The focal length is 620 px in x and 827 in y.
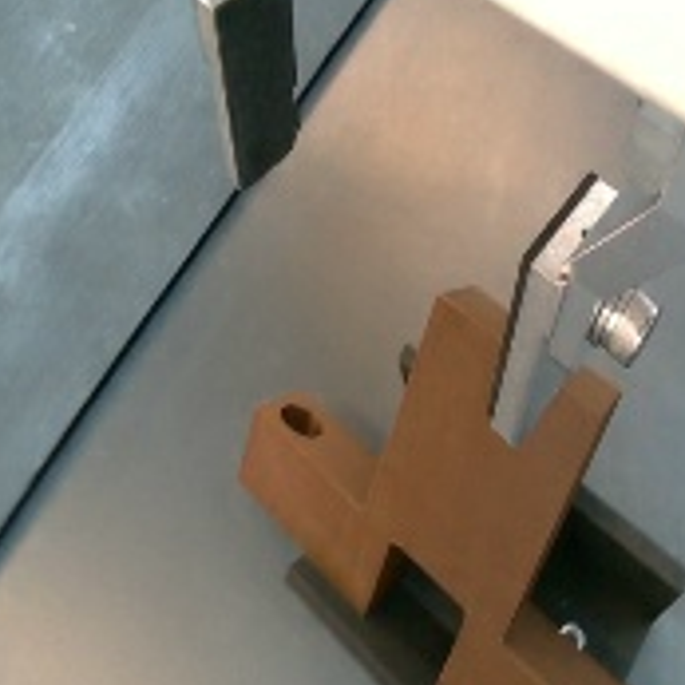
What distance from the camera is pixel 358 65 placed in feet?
1.242

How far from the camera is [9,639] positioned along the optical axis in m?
0.300

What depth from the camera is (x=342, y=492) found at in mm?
238

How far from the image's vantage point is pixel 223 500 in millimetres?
301

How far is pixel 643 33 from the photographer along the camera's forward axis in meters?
0.063

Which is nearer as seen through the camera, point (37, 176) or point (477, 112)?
point (37, 176)

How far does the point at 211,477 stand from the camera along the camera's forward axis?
30.7 cm

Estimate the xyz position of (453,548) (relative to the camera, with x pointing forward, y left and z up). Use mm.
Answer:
(212, -39, -54)

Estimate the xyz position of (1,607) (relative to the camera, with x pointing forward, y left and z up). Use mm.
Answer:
(306, 173, -101)

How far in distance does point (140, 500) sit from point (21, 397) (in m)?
0.075

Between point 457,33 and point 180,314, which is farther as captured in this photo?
point 457,33

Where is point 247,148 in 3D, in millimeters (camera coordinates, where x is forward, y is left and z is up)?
(159, 24, 37)

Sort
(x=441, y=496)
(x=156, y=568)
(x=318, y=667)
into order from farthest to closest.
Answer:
(x=156, y=568) → (x=318, y=667) → (x=441, y=496)

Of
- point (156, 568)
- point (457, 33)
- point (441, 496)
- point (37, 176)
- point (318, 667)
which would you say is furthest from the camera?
point (457, 33)

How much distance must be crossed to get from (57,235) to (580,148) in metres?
0.275

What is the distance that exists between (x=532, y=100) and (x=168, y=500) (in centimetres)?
25.1

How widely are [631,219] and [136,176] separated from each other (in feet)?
0.962

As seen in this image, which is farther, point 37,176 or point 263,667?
point 37,176

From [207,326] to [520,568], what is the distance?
0.660 ft

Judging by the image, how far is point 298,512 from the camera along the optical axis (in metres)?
0.250

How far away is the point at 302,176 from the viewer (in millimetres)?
359

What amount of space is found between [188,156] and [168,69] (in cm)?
3.6

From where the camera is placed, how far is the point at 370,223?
1.108 feet
